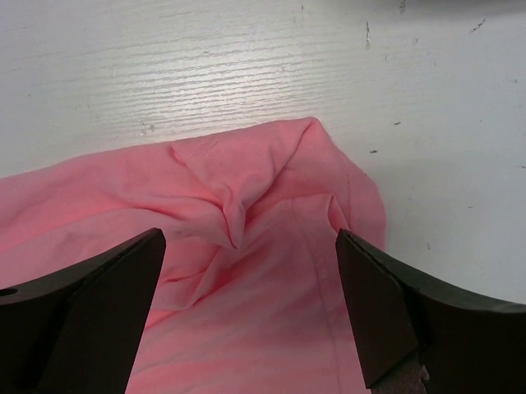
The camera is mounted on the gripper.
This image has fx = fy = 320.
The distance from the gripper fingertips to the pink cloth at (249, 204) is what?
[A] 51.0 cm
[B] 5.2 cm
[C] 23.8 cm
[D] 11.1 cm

[B]

